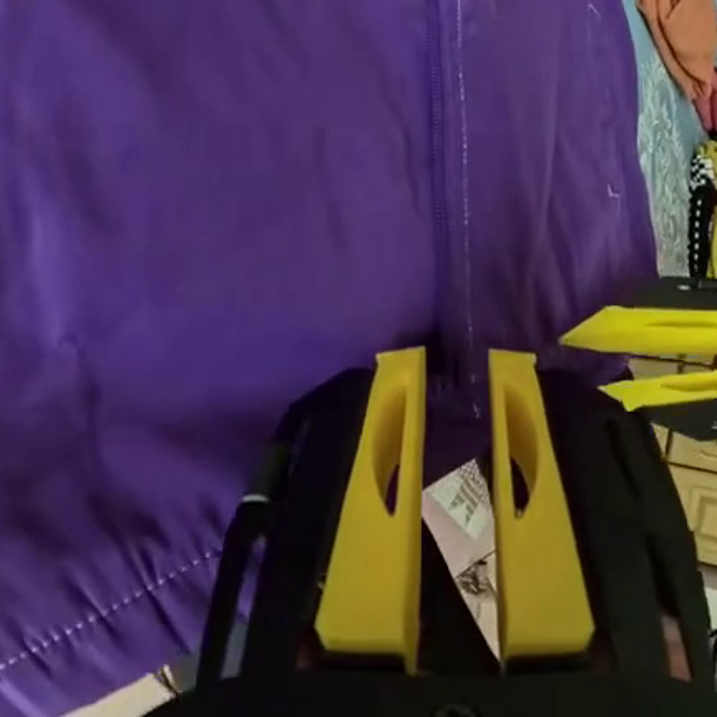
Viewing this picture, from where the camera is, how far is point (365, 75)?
15.8 centimetres

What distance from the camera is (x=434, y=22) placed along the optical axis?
0.575 feet

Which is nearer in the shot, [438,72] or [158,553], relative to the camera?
[158,553]

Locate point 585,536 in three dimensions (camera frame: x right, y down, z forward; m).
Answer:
(0.038, 0.031, 0.070)

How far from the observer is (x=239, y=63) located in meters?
0.126

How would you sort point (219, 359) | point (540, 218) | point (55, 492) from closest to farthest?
point (55, 492)
point (219, 359)
point (540, 218)

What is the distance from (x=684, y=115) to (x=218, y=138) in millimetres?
832

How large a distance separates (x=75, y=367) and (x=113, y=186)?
4.6cm

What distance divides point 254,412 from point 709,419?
0.568ft

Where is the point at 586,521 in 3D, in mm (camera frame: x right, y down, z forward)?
(39, 29, 71)

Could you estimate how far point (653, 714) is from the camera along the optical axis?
0.039 metres

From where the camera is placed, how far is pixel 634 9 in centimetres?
41.1

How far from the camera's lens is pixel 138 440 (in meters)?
0.125

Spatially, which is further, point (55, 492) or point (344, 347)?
point (344, 347)

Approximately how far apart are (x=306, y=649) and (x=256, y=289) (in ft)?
0.344

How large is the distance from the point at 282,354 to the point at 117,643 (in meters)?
0.100

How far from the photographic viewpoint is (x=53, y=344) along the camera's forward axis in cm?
10.7

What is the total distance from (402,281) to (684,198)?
28.37 inches

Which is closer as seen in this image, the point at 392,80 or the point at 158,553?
the point at 158,553

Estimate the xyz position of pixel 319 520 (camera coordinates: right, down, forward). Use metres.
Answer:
(-0.008, 0.029, 0.081)

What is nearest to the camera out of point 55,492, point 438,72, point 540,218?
point 55,492

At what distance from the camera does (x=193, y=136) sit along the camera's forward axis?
0.394 feet

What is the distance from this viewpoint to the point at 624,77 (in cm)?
34.3
